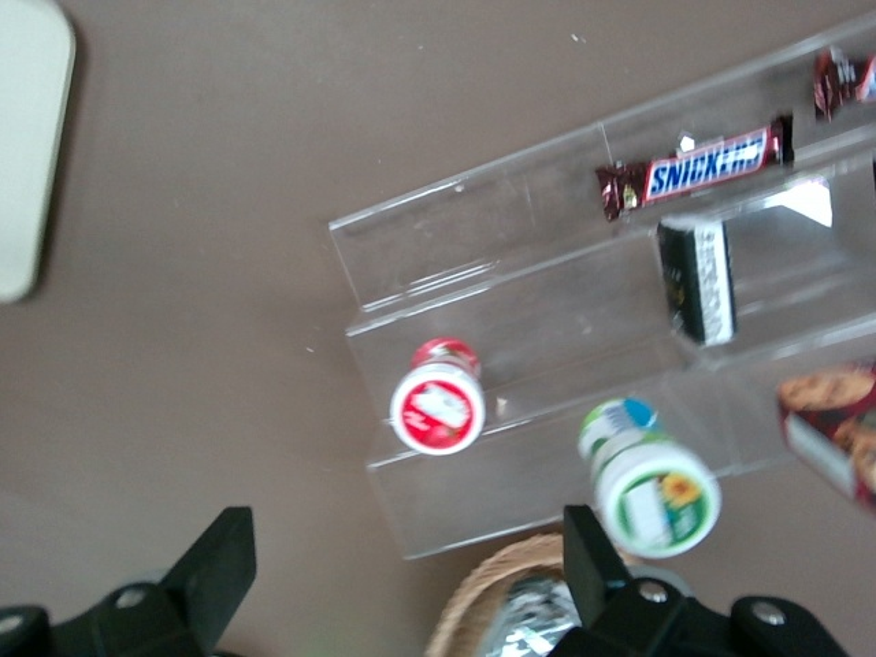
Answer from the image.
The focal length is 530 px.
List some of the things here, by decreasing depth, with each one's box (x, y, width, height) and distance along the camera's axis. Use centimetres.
- woven basket: [426, 534, 137, 123]; 53.0 cm
- clear acrylic display rack: [330, 12, 546, 545]; 46.0 cm
- silver foil packet: [478, 576, 102, 81]; 44.6 cm
- white plastic object: [0, 0, 75, 302]; 43.9 cm
- Snickers candy bar: [595, 115, 199, 107]; 40.4 cm
- Snickers candy bar: [814, 48, 62, 72]; 37.4 cm
- white plastic object: [390, 338, 96, 118]; 31.5 cm
- small black box: [657, 216, 79, 130]; 31.2 cm
- white bottle green label: [579, 398, 83, 61]; 30.9 cm
- red cookie box: [777, 359, 99, 152]; 27.9 cm
- white plastic object: [579, 400, 142, 158]; 25.4 cm

